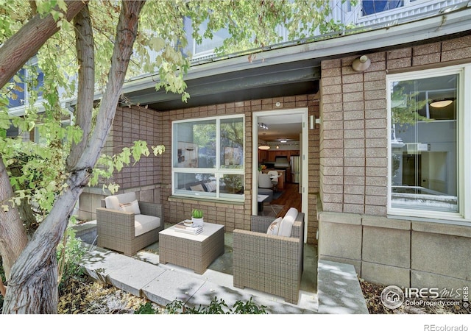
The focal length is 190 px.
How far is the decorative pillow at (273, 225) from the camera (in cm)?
246.8
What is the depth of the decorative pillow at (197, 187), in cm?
485.7
